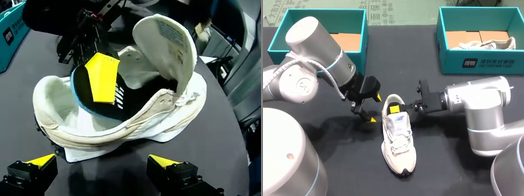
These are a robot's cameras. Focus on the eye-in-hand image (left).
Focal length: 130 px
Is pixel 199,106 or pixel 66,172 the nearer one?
pixel 66,172
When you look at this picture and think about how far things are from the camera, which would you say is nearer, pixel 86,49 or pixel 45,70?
pixel 86,49
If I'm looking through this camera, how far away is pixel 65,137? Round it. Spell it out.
nine centimetres
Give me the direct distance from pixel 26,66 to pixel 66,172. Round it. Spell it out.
twenty-nine centimetres
